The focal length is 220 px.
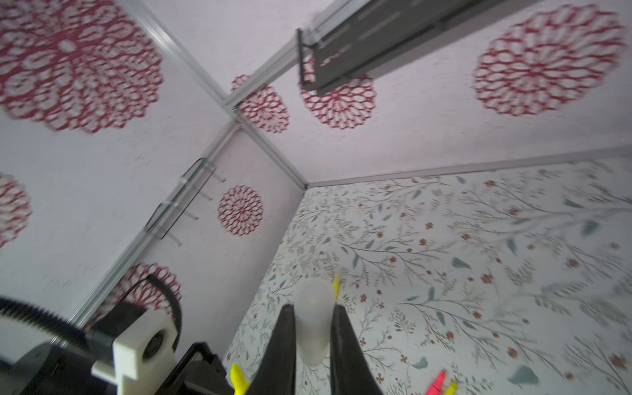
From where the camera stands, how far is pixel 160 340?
17.3cm

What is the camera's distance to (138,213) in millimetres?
602

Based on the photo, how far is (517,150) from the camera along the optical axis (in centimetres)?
47.2

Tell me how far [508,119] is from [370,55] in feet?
1.037

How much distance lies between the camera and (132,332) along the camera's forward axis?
0.528 ft

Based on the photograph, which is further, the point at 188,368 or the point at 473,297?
the point at 473,297

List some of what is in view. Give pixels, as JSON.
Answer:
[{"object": "clear plastic pen cap", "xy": [313, 321]}]

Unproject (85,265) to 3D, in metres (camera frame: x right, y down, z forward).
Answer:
(-0.550, 0.166, 0.530)

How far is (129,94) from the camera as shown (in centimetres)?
60.2

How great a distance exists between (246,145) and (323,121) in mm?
332

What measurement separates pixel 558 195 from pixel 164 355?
594 mm

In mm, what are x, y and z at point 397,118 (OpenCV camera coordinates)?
(206, -168, 543)

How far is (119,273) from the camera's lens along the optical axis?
21.75 inches

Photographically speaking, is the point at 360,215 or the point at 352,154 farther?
the point at 352,154

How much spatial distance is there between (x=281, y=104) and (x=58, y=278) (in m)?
0.671

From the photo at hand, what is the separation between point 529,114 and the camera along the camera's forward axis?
1.364 ft

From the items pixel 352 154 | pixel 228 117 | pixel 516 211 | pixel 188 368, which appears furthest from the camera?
pixel 228 117

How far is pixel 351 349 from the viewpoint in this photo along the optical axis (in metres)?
0.065
